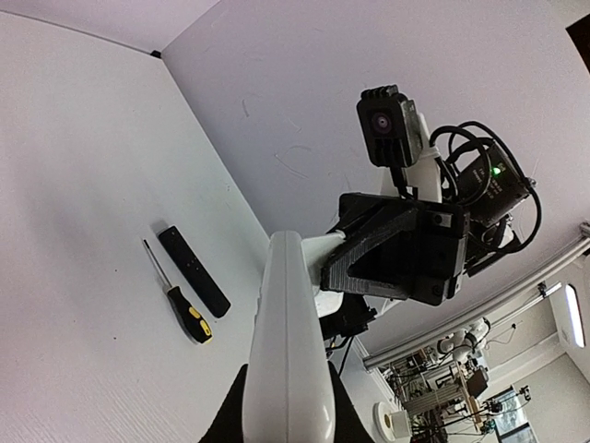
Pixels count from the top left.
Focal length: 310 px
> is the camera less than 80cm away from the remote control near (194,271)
yes
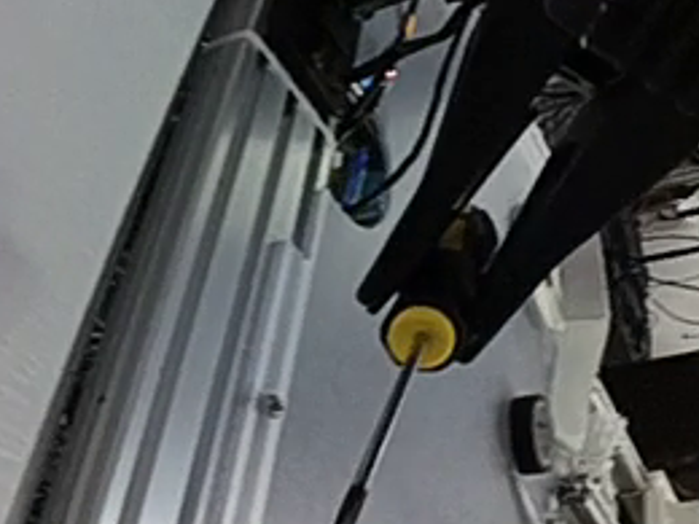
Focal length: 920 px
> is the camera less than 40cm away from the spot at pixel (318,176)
no
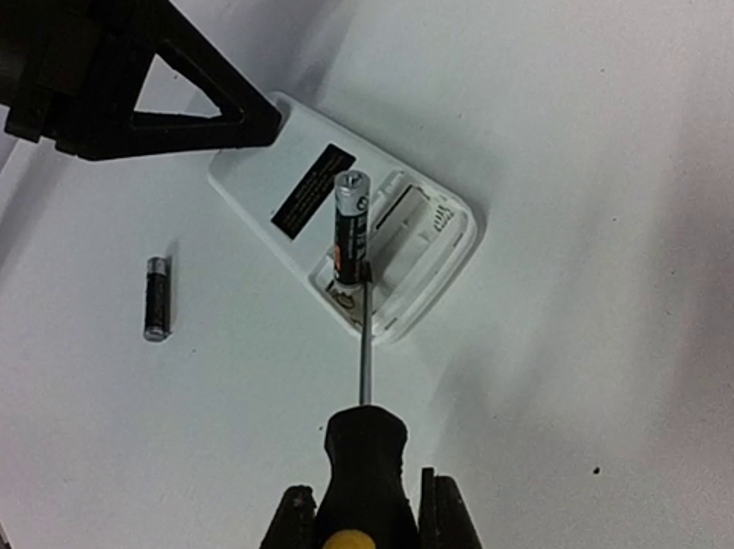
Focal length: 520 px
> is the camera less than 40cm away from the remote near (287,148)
yes
